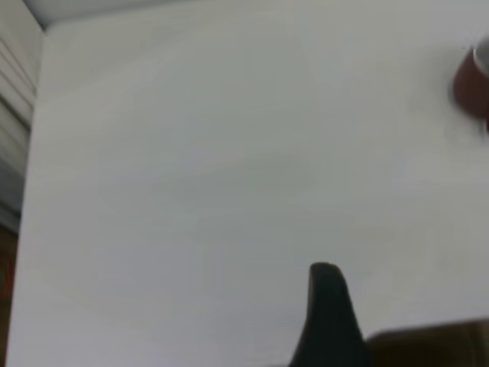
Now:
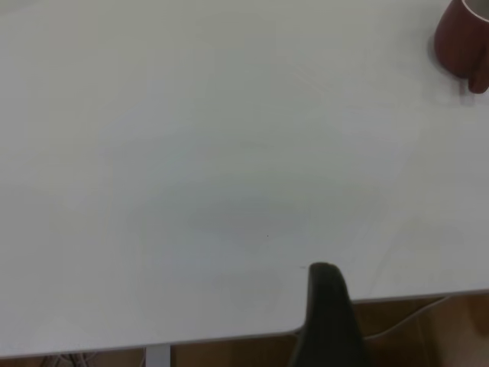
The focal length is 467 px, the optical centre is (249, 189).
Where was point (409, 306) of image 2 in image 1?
hidden
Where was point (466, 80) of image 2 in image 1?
[484, 120]
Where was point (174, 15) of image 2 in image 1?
[215, 80]
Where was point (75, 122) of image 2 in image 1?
[141, 187]
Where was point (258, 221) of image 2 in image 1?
[305, 266]
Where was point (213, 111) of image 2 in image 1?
[257, 167]
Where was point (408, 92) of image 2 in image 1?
[431, 135]
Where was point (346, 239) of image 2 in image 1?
[384, 278]
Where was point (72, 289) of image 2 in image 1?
[155, 335]
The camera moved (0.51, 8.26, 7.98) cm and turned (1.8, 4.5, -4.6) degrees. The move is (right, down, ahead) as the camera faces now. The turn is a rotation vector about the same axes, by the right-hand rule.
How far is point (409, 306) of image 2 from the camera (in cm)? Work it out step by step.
Match in image 1: hidden, so can't triangulate
Depth by eye ≈ 122.3 cm
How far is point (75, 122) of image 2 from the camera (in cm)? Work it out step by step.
Match in image 1: (141, 187)
Lens distortion: small
Corrected for the turn = (141, 187) rotated by (-1.8, -4.5, 4.6) degrees = (102, 191)
Parallax in y = 191 − 122 = 69 px
Pixels from centre = 191 − 189 = 2 px
Depth = (focal length × move down − pixels from centre × move ahead) / parallax = (467 × 8.26 − 2 × 7.98) / 69 = (3857.42 − 15.96) / 69 = 3841.46 / 69 = 55.7 cm
